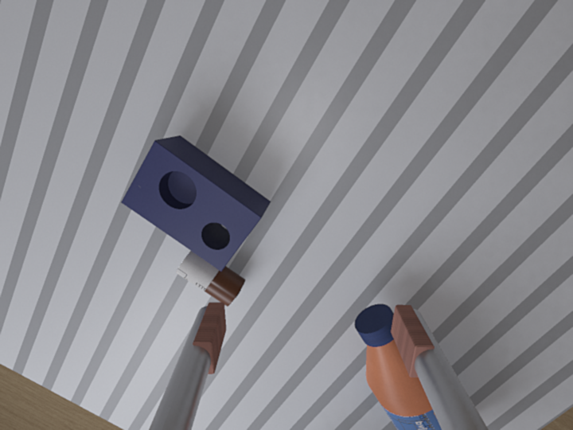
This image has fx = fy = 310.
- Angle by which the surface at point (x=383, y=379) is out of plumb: 48 degrees
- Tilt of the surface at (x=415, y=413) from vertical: 84 degrees
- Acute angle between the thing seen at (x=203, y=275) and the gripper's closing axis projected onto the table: 35 degrees
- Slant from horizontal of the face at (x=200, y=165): 90 degrees
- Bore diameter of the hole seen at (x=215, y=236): 0.021 meters
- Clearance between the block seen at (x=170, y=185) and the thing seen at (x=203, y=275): 0.012 meters
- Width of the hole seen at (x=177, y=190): 0.026 meters
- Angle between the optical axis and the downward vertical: 20 degrees
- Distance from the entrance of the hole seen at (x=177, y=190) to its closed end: 0.014 meters
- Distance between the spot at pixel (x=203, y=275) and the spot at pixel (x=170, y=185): 0.073 meters
